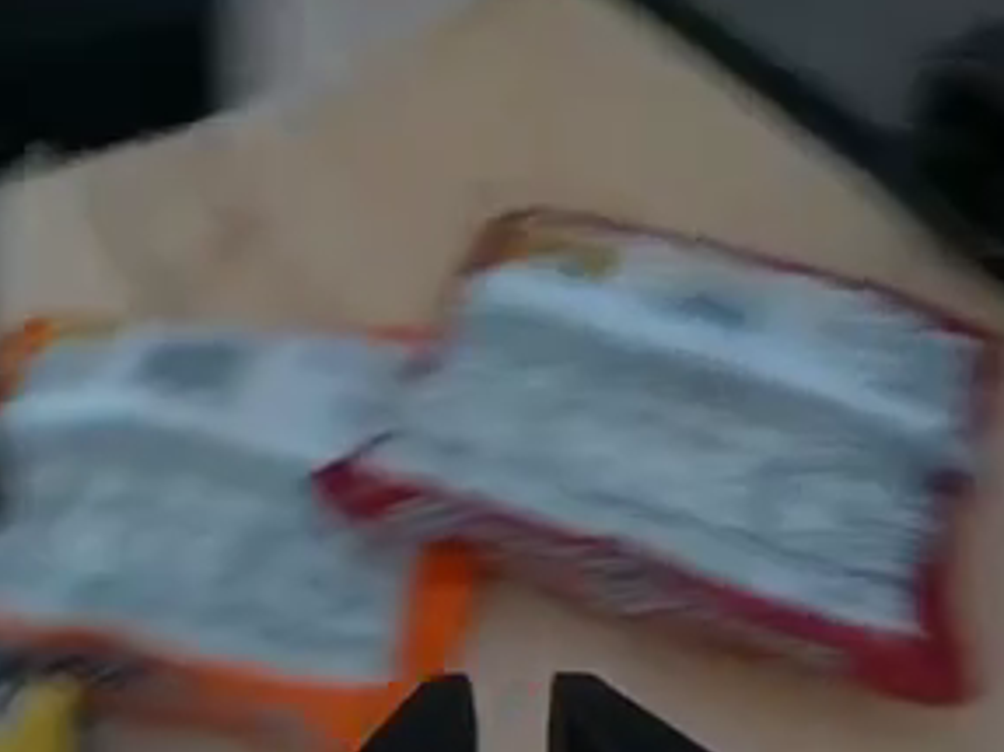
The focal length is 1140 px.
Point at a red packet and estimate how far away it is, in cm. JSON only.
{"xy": [697, 438], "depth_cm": 26.0}
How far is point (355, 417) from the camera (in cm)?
28.5
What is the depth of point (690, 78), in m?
0.38
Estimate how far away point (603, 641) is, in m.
0.28
